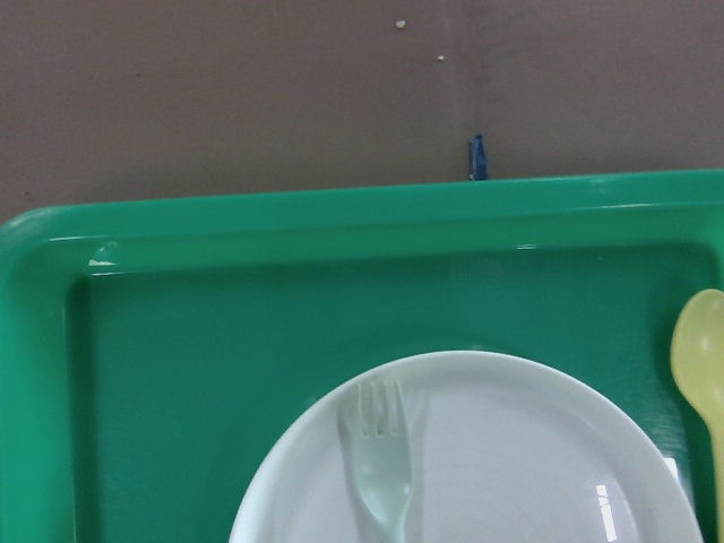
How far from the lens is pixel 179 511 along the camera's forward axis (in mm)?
219

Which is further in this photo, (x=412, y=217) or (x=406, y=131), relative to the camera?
(x=406, y=131)

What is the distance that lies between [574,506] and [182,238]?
0.620 ft

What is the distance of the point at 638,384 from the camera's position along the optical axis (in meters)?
0.224

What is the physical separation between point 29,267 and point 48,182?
0.159ft

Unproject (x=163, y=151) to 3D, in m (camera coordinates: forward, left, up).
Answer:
(0.229, 0.086, 0.054)

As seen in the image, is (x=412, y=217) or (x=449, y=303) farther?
(x=449, y=303)

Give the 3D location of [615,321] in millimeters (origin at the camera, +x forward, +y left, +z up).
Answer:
(226, -109, -20)

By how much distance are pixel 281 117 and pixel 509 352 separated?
0.465ft

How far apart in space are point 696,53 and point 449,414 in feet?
0.636

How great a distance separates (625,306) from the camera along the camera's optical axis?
0.742 ft

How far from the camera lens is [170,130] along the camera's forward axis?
0.752 feet

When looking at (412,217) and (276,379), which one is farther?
(276,379)

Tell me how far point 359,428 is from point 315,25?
0.175m

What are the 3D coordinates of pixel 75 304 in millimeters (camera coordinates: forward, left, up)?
(222, 121, -13)

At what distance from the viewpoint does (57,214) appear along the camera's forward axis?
0.194m

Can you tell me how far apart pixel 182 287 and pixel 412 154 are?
0.375ft

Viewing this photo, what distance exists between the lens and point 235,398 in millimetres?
222

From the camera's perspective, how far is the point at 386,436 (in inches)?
8.51

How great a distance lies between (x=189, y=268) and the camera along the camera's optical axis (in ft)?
0.734

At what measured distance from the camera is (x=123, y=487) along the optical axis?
8.62 inches
